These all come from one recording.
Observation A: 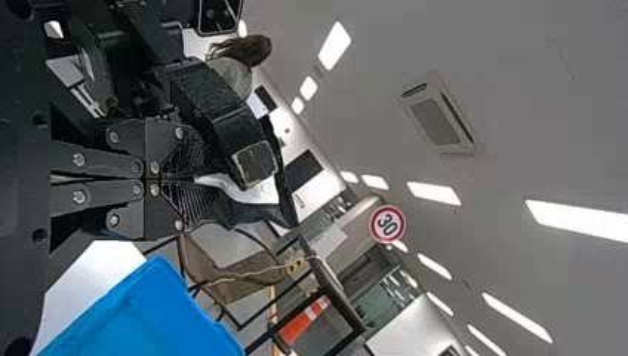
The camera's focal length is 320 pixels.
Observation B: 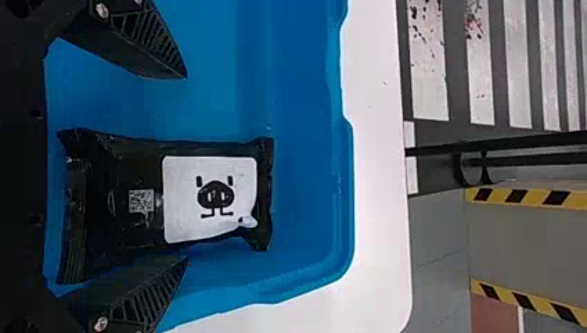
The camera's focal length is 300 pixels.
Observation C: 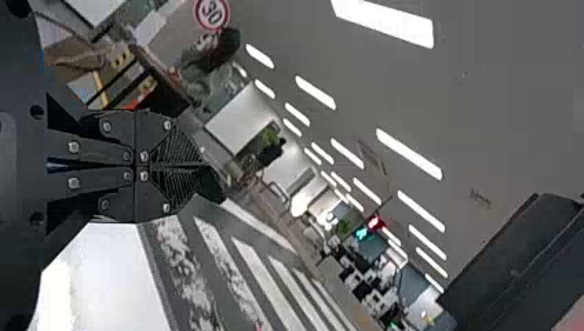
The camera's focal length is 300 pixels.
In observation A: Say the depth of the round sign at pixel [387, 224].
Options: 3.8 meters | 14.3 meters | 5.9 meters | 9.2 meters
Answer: 3.8 meters
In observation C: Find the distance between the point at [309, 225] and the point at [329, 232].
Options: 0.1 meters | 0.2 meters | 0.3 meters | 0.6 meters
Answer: 0.6 meters
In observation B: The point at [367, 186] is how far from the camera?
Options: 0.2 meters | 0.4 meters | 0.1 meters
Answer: 0.4 meters
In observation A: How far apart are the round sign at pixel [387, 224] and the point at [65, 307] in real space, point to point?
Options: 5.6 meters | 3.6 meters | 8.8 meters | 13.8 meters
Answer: 3.6 meters
